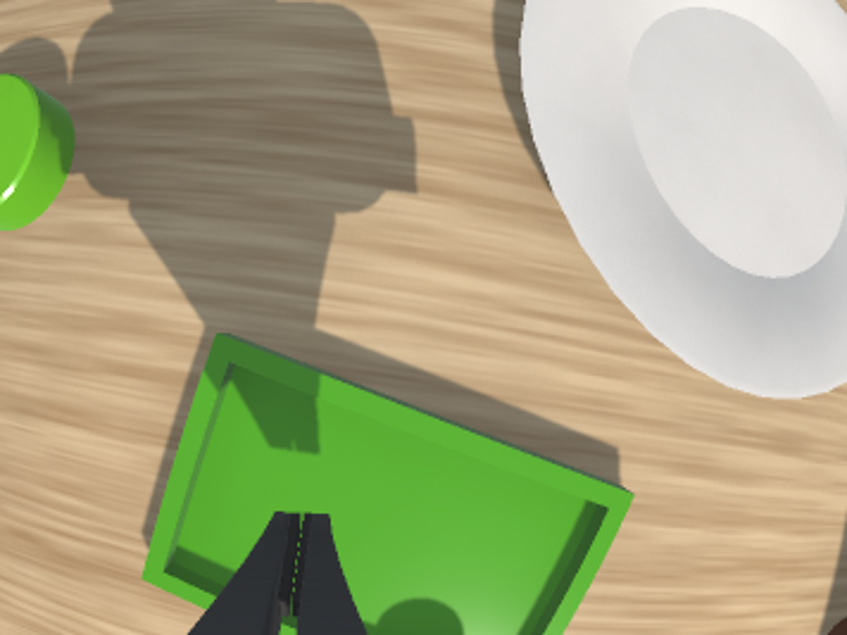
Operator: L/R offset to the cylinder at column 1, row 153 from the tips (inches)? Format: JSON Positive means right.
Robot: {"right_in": -3.8}
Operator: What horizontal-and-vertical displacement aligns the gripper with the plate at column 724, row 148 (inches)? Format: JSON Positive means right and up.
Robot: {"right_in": 5.3, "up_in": 4.2}
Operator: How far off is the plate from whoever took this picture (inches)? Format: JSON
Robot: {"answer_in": 5.3}
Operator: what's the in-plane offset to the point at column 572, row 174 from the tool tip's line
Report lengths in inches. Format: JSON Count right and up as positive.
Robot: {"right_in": 2.9, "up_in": 3.5}
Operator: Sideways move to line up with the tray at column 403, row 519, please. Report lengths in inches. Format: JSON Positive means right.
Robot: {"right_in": 1.1}
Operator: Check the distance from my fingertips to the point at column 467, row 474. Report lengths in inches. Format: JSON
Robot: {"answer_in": 1.9}
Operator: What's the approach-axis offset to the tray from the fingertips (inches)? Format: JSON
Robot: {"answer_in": 0.5}
